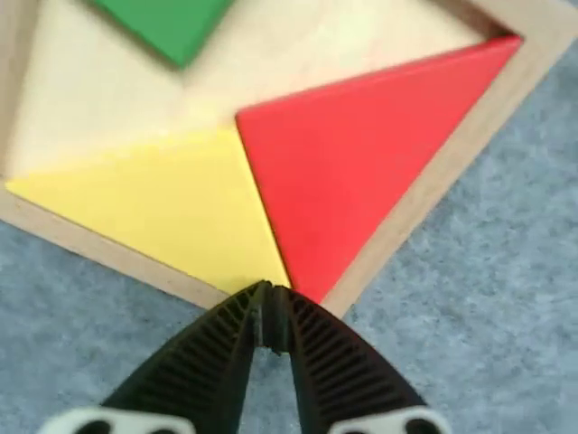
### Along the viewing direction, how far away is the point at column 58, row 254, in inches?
~5.4 inches

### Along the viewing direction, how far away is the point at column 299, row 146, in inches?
~4.3 inches

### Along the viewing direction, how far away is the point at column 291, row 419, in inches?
~6.6 inches

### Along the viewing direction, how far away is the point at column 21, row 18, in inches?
~3.8 inches

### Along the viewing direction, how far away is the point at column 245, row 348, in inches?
~4.1 inches

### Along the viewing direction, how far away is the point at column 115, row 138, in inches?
~4.5 inches

